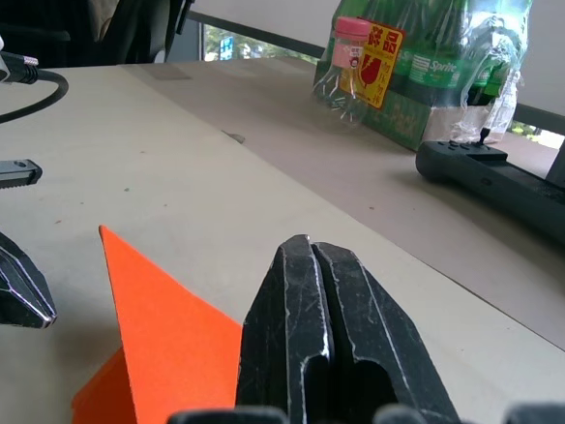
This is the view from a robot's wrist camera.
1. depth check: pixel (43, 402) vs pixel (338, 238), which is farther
pixel (338, 238)
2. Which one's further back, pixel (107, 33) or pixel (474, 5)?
pixel (107, 33)
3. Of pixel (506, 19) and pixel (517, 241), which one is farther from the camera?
pixel (506, 19)
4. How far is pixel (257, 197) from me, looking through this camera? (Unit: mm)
roughly 317 mm
